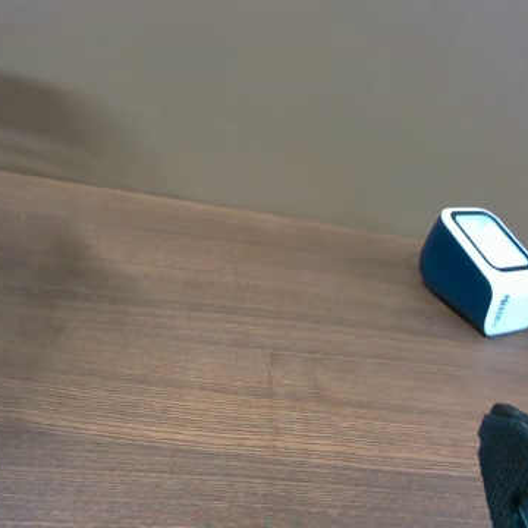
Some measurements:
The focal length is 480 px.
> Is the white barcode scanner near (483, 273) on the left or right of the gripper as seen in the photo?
right
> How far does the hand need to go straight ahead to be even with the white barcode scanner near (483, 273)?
0.333 meters
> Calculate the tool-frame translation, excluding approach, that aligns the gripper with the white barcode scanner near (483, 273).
right: 0.233 meters, down: 0.135 meters
